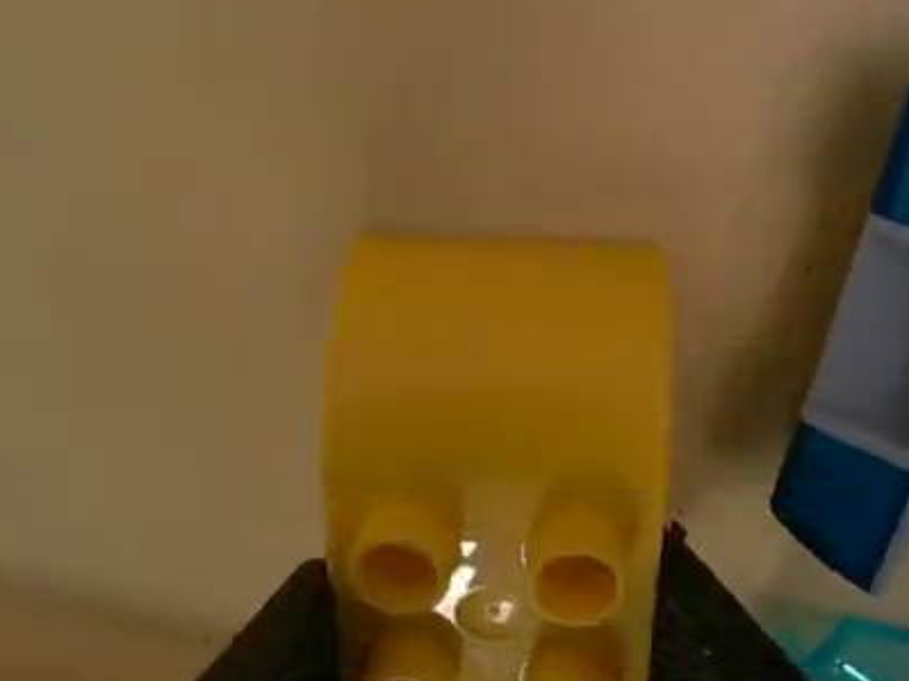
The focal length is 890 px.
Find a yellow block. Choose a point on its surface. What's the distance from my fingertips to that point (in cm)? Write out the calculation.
Where the fingertips would meet: at (493, 598), depth ≈ 9.5 cm
Yellow block: at (497, 360), depth ≈ 8.2 cm
Forward = object depth − fingertip depth = 8.2 − 9.5 = -1.3 cm
Right of the fingertips ≈ 0.0 cm
Down from the fingertips ≈ -2.7 cm
Distance = √(forward² + right² + down²) = √((-1.3)² + 0.0² + (-2.7)²) = 3.0 cm
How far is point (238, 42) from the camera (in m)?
0.089
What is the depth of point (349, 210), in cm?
9.4
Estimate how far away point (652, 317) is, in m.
0.084
